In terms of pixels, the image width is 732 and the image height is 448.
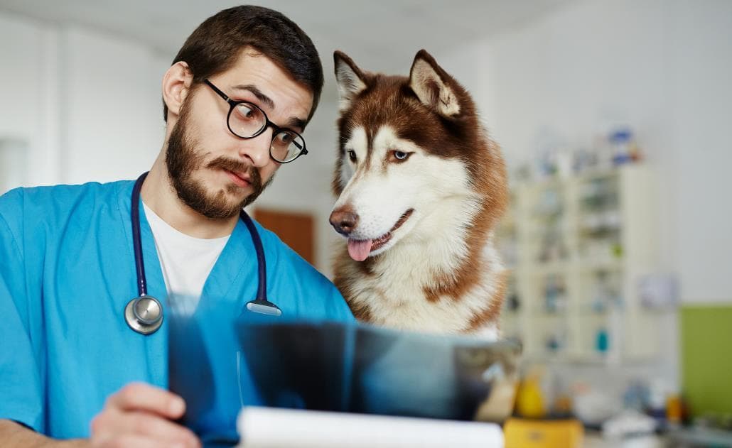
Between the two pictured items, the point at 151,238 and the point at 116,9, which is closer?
the point at 151,238

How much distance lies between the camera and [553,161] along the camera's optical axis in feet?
14.4

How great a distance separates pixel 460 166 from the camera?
1.24 meters

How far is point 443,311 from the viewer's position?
1147 mm

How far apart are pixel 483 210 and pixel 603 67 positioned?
350 cm

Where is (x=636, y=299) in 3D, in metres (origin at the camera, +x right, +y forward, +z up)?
(1.54, 3.88, -0.43)

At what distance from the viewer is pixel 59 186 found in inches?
44.1

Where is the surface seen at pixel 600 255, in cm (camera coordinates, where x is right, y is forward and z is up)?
(139, 405, -19)

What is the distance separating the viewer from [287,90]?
115 centimetres

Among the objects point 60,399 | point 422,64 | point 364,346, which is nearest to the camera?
point 364,346

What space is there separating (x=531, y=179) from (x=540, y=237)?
39 cm

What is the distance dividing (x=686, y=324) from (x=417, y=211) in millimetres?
3093

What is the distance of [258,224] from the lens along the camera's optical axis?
1.31 metres

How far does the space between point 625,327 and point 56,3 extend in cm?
399

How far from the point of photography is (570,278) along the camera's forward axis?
4223 mm

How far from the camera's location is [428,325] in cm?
114

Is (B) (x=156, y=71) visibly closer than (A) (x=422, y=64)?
No

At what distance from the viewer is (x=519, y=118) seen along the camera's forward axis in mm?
4906

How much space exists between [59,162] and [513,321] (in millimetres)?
3258

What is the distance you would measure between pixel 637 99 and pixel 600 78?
0.33m

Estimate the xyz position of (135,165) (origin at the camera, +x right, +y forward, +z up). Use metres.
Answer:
(-1.34, 3.96, 0.34)

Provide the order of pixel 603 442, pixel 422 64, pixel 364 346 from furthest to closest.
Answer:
pixel 603 442
pixel 422 64
pixel 364 346
